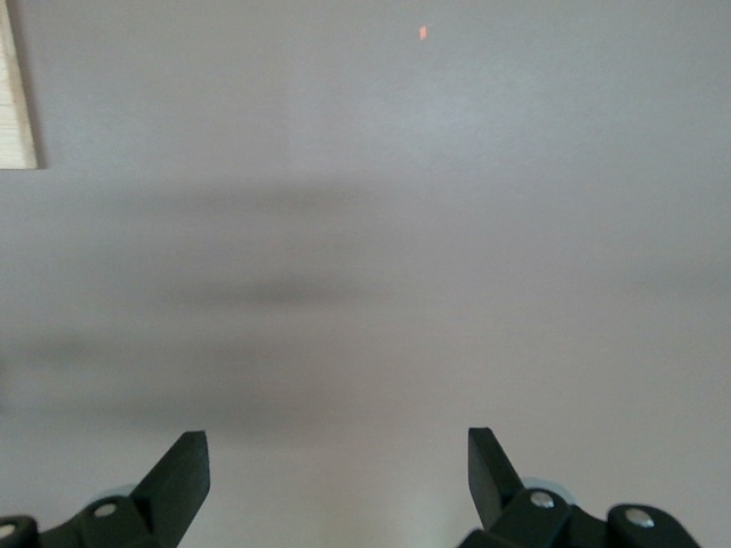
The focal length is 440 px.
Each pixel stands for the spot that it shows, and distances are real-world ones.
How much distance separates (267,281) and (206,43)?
10.04 inches

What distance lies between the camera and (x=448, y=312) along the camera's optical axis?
516 mm

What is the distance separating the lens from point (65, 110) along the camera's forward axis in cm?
46.2

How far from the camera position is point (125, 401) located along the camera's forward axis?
0.549 m

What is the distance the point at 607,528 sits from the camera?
99 millimetres

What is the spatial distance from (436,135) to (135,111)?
0.319 metres

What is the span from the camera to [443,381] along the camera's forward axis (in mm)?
540

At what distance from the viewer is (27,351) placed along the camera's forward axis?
0.532 m

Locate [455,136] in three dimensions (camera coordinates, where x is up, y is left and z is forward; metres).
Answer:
(0.147, -0.092, 0.466)

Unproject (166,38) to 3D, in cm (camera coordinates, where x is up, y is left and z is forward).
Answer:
(24.1, 20.5, 44.4)

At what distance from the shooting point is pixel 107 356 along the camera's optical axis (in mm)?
533

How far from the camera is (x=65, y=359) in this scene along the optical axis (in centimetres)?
53.4

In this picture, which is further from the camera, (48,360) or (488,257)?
(48,360)

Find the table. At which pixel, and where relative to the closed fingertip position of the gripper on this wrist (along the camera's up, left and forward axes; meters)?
(338, 451), offset (-0.166, 0.027, 0.402)

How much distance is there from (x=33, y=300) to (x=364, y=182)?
414 millimetres

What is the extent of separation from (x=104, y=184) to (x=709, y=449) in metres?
0.798

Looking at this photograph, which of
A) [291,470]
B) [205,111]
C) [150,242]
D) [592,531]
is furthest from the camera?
[291,470]

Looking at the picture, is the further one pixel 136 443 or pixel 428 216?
pixel 136 443
